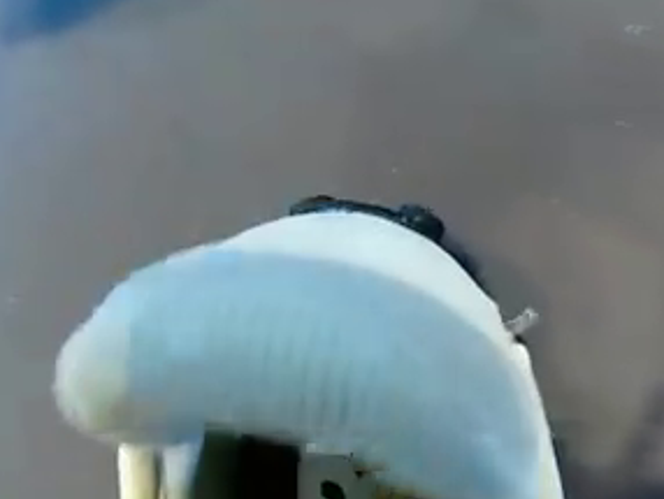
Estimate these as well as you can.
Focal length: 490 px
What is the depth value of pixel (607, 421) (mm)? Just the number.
131
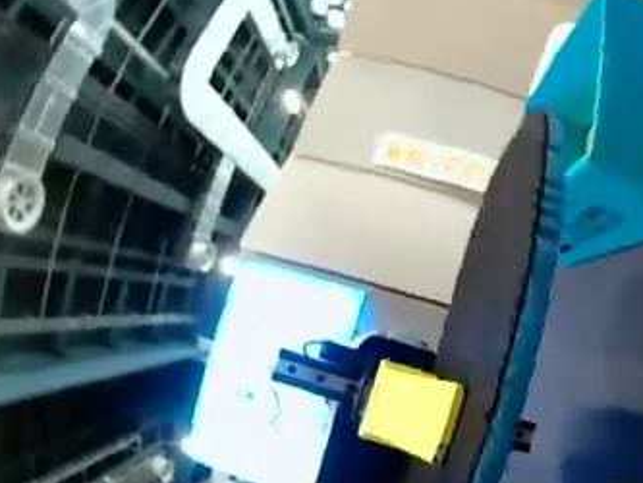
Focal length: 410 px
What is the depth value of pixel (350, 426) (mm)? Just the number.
187
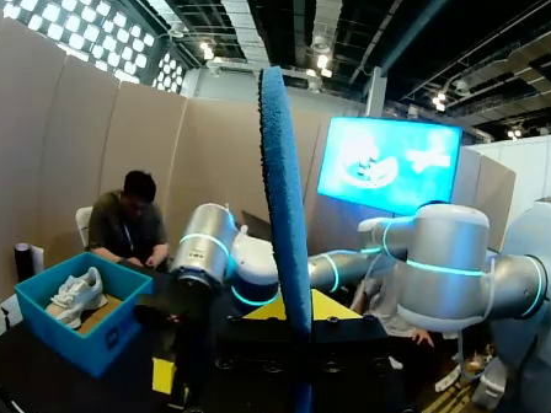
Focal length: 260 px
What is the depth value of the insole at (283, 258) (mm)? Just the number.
72
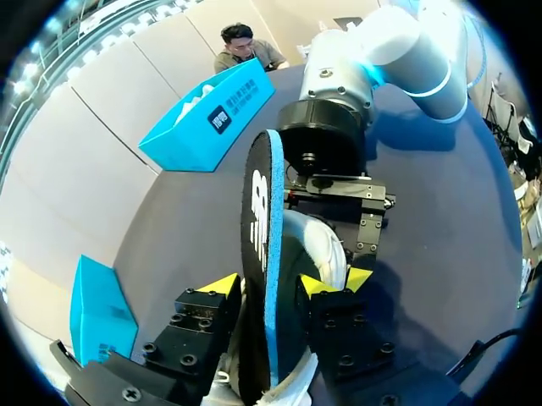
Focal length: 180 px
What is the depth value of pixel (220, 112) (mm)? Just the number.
364
